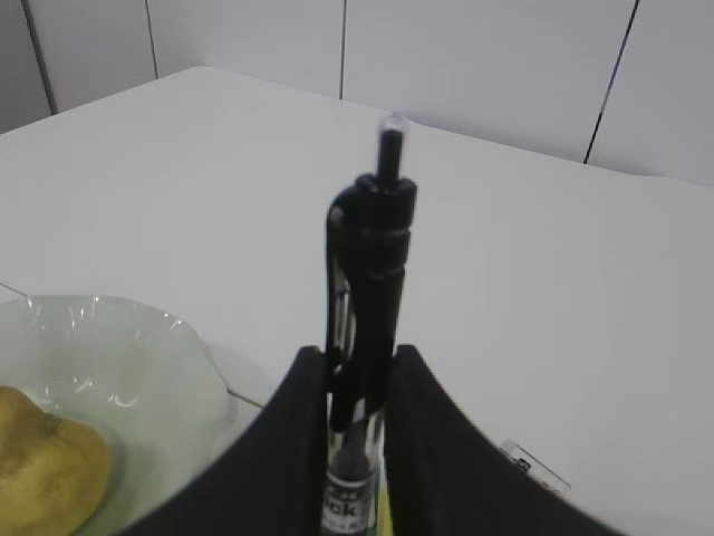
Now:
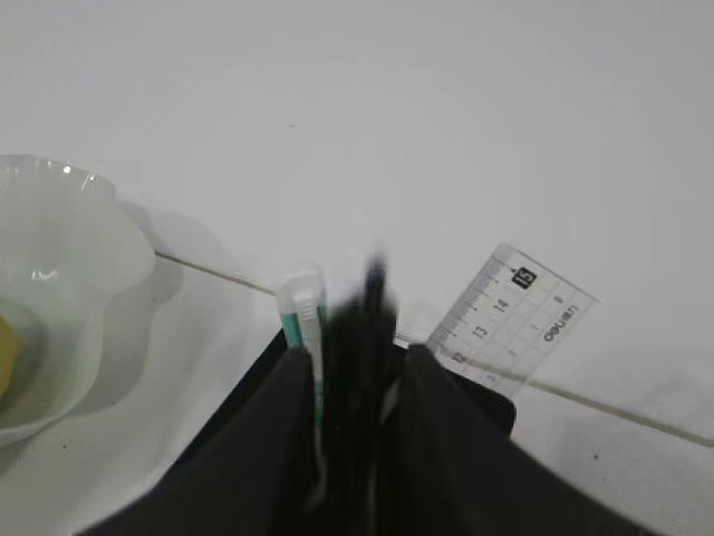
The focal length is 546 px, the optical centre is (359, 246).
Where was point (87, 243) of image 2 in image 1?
[169, 379]
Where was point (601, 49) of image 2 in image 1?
[597, 226]
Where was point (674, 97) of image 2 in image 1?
[659, 276]
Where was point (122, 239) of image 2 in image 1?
[201, 380]
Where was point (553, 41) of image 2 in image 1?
[556, 216]
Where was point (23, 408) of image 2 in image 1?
[107, 520]
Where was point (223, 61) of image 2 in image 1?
[277, 213]
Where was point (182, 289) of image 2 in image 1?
[238, 422]
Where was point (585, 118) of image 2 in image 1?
[581, 290]
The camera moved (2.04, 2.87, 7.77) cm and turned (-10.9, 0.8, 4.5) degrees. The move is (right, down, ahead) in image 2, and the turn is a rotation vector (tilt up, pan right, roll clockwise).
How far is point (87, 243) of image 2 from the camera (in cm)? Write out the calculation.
In image 1: (169, 379)
Lens distortion: small
Without the rotation = (169, 379) rotated by (10.9, -0.8, -4.5) degrees = (173, 287)
Shift in x = 173 − 87 = 86 px
Pixels from centre = 173 − 359 = -186 px
Depth = (focal length × move right − pixels from centre × move ahead) / shift = (546 × 2.04 − (-186) × 7.77) / 86 = (1113.84 − (-1445.22)) / 86 = 2559.06 / 86 = 29.8 cm
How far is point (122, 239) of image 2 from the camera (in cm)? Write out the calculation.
In image 1: (201, 380)
Lens distortion: small
Without the rotation = (201, 380) rotated by (10.9, -0.8, -4.5) degrees = (204, 286)
Shift in x = 204 − 122 = 82 px
Pixels from centre = 204 − 359 = -155 px
Depth = (focal length × move right − pixels from centre × move ahead) / shift = (546 × 2.04 − (-155) × 7.77) / 82 = (1113.84 − (-1204.35)) / 82 = 2318.19 / 82 = 28.3 cm
